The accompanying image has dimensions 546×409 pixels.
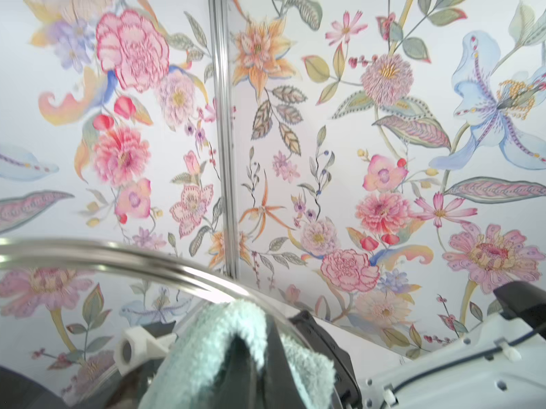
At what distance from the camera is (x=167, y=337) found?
0.798ft

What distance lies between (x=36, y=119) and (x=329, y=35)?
60.1cm

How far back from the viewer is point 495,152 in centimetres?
46.3

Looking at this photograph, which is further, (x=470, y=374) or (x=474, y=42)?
(x=474, y=42)

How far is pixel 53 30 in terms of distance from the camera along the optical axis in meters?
0.36

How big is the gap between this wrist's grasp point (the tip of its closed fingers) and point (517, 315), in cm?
22.0

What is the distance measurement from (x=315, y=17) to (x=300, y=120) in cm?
21.8

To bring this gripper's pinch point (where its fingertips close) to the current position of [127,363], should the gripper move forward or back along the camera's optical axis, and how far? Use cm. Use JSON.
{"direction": "forward", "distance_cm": 13.1}

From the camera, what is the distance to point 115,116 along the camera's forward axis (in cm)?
46.3

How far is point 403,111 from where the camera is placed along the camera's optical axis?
0.51m

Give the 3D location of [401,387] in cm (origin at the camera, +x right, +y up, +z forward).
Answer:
(10.7, -14.3, 20.2)

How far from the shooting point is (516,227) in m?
0.48

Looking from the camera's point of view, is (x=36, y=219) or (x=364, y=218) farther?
(x=364, y=218)

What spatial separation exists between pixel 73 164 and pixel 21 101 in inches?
4.44

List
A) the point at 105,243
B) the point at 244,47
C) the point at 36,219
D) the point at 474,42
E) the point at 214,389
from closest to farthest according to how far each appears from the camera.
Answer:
the point at 214,389 < the point at 105,243 < the point at 36,219 < the point at 474,42 < the point at 244,47

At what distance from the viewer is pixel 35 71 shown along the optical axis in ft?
1.14

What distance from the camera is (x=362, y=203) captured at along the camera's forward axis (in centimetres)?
60.8

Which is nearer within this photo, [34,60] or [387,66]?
[34,60]

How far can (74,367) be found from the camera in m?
0.48

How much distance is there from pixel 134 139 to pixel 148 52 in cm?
18.6

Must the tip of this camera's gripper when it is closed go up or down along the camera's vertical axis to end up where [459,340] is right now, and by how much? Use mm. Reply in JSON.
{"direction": "down", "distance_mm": 58}

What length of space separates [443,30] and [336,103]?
8.66 inches

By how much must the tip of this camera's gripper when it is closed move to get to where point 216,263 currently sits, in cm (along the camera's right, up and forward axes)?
(-21.0, -15.7, 75.5)

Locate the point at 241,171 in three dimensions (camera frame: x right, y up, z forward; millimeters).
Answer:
(-109, 105, 770)

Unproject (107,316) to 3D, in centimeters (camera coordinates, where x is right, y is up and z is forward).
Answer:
(-39.2, -24.7, 52.5)

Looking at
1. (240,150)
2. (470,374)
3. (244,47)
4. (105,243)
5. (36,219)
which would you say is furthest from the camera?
(240,150)

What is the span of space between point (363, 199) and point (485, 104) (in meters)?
0.28
